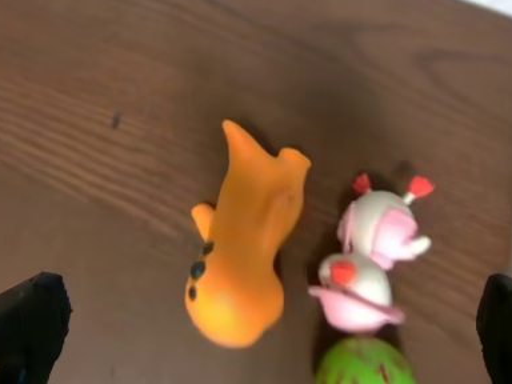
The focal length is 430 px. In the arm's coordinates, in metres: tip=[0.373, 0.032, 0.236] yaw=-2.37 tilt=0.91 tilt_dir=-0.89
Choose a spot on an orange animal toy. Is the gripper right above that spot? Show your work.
Orange animal toy: pixel (243, 238)
Where the gripper would land: (226, 332)
Error right in the picture ≈ 0.008 m
Error up in the picture ≈ 0.057 m
Picture right, in the arm's axes = (cos(yaw), sin(yaw)) = (cos(-2.37), sin(-2.37)) = (-0.717, -0.697)
Picture up, in the arm's axes = (-sin(yaw), cos(yaw)) = (0.697, -0.717)
Move = error right × picture right + error up × picture up = 0.008 × (-0.717, -0.697) + 0.057 × (0.697, -0.717) = (0.034, -0.046) m
New position = tip + move = (0.373, 0.032) + (0.034, -0.046) = (0.407, -0.014) m
Distance to move = √(0.034² + (-0.046)²) = 0.057 m
Lined up (within 0.02 m)? 0.057 ≥ 0.02, so no
